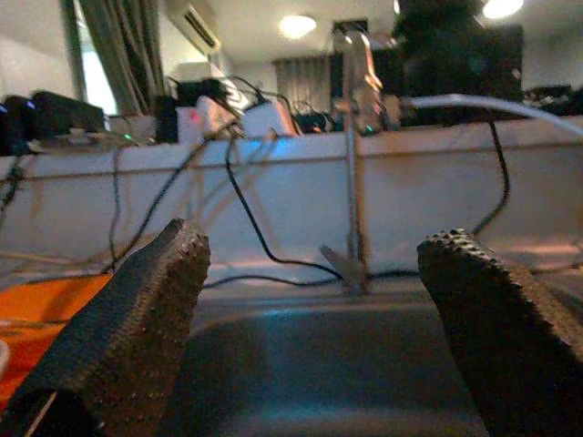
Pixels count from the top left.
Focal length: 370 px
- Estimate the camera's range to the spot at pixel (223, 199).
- approx. 0.580 m
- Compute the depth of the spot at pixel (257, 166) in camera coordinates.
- approx. 0.564 m
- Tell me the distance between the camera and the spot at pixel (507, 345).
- approx. 0.069 m
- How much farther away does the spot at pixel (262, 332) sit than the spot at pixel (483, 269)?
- approx. 0.429 m
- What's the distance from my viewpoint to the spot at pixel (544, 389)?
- approx. 0.061 m
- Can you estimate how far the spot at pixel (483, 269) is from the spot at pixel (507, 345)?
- approx. 0.015 m
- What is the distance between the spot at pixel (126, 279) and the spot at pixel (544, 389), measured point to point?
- approx. 0.077 m
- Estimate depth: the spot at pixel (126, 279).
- approx. 0.071 m
